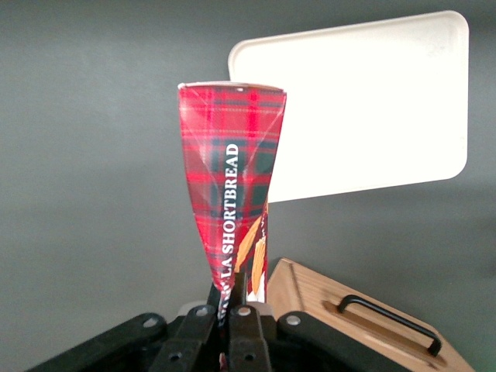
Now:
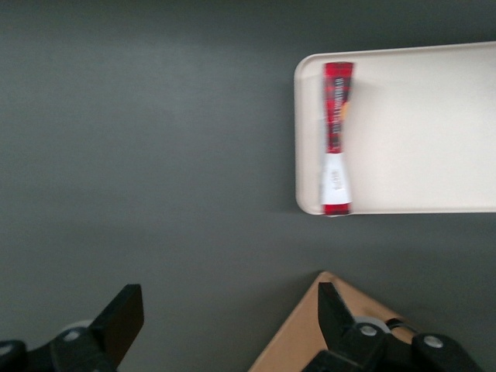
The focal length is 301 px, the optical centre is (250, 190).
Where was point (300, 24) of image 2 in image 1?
[227, 11]
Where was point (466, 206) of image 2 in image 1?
[408, 178]
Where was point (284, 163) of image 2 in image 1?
hidden
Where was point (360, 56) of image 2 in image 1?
[291, 39]
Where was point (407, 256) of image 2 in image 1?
[360, 233]
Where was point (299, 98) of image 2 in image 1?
hidden
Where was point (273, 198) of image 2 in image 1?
hidden
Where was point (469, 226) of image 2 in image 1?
[413, 197]
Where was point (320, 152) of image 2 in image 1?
hidden
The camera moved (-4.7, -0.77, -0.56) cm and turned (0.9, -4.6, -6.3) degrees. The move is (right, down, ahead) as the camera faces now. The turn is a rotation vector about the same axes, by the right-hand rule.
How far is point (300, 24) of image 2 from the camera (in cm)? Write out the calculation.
Same point in image 1: (227, 11)
Lens distortion: small
Without the rotation = (227, 11) rotated by (-0.9, 4.6, 6.3) degrees = (271, 17)
Disparity in x = 271 - 300 = -29 px
Pixels from centre = 271 - 250 = 21 px
Depth = (focal length * move right - pixels from centre * move ahead) / disparity = (301 * (-4.7) - 21 * (-0.56)) / (-29) = (-1414.7 - (-11.76)) / (-29) = -1402.94 / (-29) = 48.4 cm
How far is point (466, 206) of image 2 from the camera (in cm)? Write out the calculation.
Same point in image 1: (408, 178)
Lens distortion: small
Without the rotation = (408, 178) rotated by (-0.9, 4.6, 6.3) degrees = (440, 202)
Disparity in x = 440 - 466 = -26 px
Pixels from centre = 440 - 250 = 190 px
Depth = (focal length * move right - pixels from centre * move ahead) / disparity = (301 * (-4.7) - 190 * (-0.56)) / (-26) = (-1414.7 - (-106.4)) / (-26) = -1308.3 / (-26) = 50.3 cm
